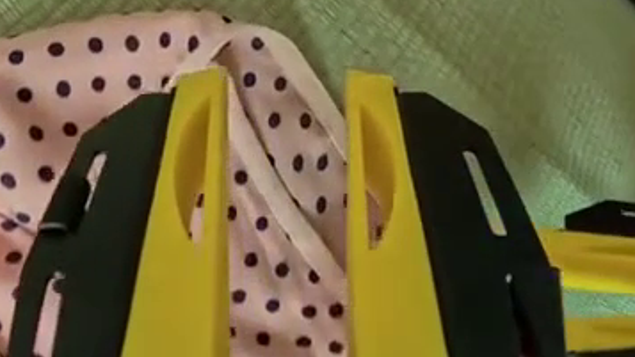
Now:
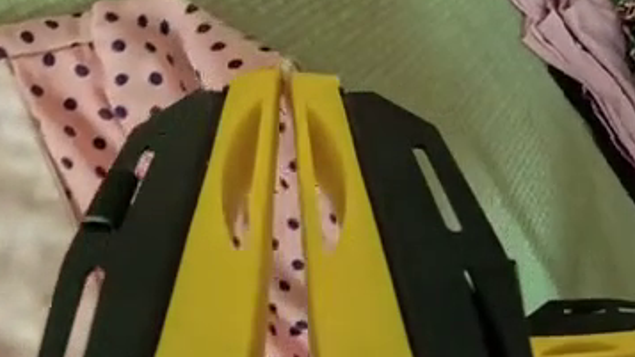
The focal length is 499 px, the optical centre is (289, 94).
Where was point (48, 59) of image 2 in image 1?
out of view
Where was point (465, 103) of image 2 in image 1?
[458, 25]
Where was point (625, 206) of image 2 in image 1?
out of view
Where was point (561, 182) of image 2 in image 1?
[611, 88]
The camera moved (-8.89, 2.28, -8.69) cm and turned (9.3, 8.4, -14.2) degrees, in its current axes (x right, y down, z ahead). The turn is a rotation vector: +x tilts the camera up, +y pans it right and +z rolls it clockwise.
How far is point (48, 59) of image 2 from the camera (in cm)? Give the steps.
In image 1: out of view, so can't triangulate
Depth ≈ 24.3 cm
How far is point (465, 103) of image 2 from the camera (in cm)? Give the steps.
In image 1: (458, 25)
Lens distortion: small
Corrected for the turn = (458, 25) rotated by (-9.3, -8.4, 14.2) degrees = (381, 140)
Parallax in x = 381 − 465 = -84 px
Pixels from centre = 381 − 289 = 92 px
Depth = (focal length × move right − pixels from centre × move ahead) / parallax = (499 × (-8.89) − 92 × (-8.69)) / (-84) = (-4436.11 − (-799.48)) / (-84) = -3636.63 / (-84) = 43.3 cm
